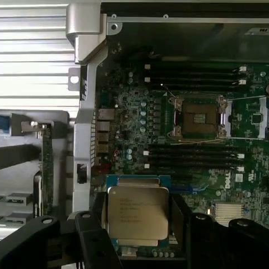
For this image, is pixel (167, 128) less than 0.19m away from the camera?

No

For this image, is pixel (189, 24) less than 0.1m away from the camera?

No

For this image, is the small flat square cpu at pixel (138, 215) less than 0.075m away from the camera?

No

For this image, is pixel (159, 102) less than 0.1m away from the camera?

No

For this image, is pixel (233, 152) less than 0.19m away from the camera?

No

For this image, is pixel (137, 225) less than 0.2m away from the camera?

Yes

